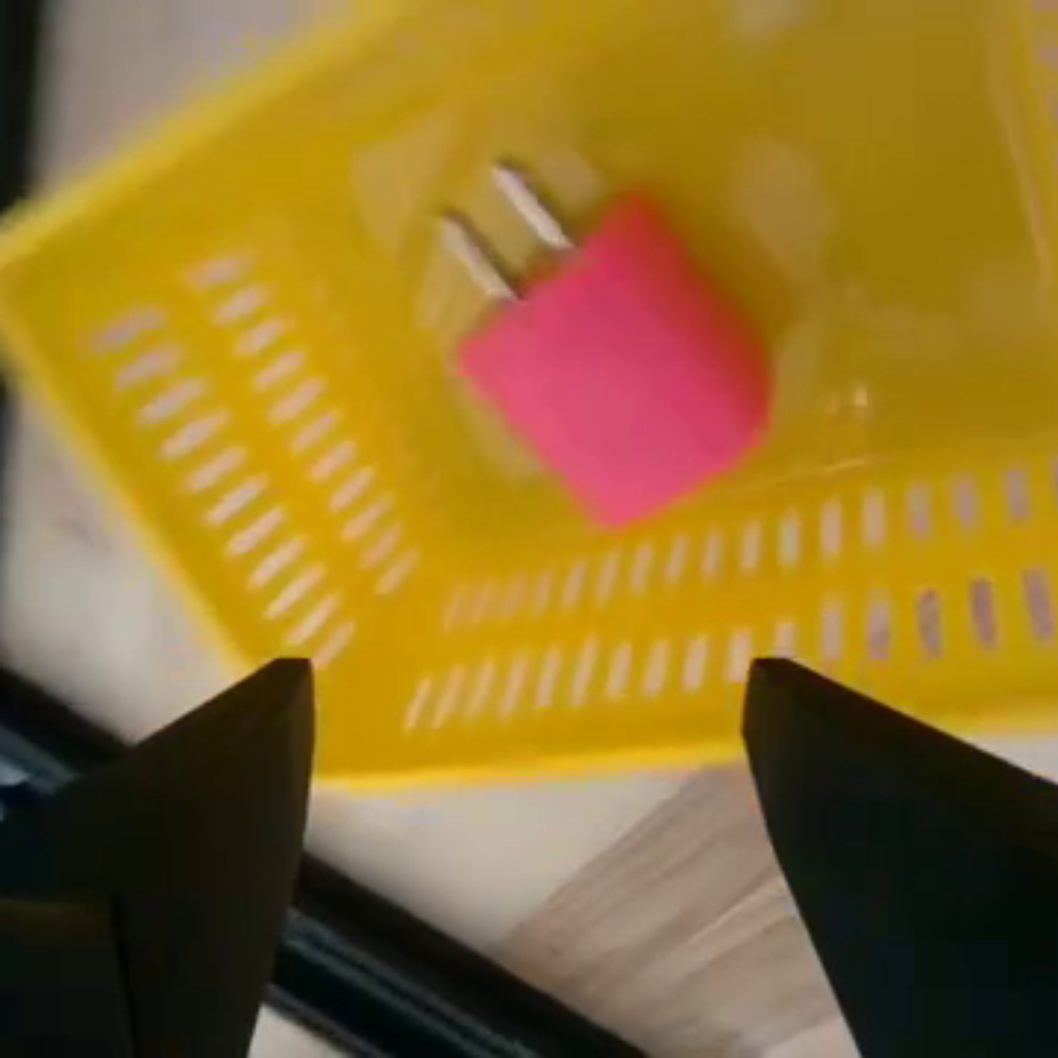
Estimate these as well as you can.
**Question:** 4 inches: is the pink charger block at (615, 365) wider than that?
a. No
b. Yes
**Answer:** a

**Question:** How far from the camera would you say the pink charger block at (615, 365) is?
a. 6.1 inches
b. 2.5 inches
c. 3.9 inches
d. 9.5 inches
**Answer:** a

